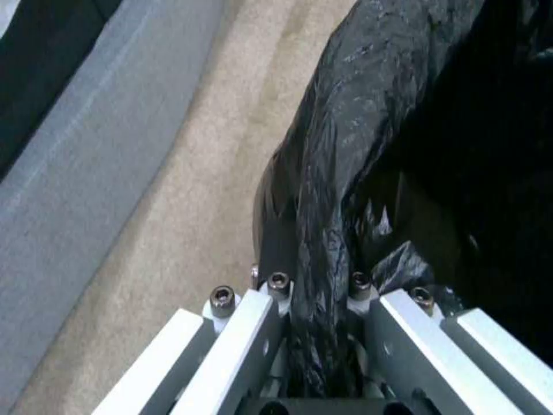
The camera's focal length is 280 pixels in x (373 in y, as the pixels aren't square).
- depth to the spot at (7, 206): 29.4 cm.
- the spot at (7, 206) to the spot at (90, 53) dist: 17.0 cm.
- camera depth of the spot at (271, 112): 55.5 cm.
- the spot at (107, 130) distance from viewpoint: 38.5 cm.
